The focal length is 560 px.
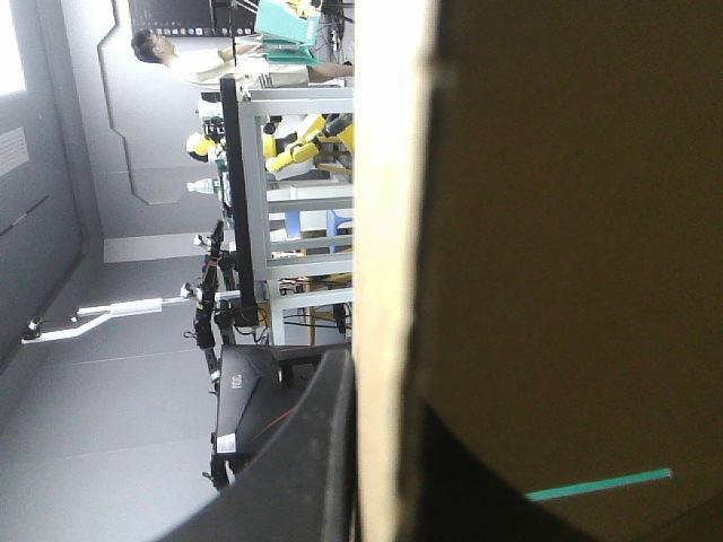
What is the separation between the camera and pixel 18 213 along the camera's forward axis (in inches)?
165.04

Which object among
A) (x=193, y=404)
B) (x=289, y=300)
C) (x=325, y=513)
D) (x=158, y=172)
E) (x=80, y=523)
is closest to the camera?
(x=325, y=513)

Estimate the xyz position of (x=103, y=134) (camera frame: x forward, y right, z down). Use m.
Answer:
(4.787, -2.155, -0.923)

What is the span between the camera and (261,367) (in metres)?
1.693

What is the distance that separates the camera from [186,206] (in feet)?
17.248

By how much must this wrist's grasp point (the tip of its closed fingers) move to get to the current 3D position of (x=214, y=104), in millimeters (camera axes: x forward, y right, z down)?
(3204, -848, -856)

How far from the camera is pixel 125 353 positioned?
460.9 cm

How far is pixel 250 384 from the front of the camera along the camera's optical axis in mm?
1609

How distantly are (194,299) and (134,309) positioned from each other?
91.8 centimetres

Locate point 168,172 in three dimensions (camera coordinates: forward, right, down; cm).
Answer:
(504.0, -169.0, -64.0)

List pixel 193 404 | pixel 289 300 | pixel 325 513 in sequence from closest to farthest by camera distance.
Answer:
pixel 325 513
pixel 289 300
pixel 193 404

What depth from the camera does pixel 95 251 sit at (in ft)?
17.176

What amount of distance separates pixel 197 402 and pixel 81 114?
2.564m

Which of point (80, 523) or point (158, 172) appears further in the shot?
point (158, 172)

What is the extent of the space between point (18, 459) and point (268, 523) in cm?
438.9

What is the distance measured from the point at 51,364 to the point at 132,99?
223.9cm

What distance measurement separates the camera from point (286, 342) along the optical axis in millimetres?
2266

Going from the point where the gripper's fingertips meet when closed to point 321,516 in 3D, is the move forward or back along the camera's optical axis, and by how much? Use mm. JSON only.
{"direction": "back", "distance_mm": 58}

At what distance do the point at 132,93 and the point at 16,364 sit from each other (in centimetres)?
232.0

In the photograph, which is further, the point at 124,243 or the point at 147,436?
the point at 124,243

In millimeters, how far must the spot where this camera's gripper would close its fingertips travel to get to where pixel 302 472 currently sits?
48

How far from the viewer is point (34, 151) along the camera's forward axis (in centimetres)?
435.7

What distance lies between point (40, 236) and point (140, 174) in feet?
3.134

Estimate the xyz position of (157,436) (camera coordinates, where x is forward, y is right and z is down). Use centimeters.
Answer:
(384.0, -135.9, 132.0)

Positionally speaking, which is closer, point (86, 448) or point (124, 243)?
point (86, 448)

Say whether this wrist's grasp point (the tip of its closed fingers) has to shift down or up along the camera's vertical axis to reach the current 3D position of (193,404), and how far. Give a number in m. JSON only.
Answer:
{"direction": "down", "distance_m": 1.156}

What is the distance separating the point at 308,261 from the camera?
217.6 centimetres
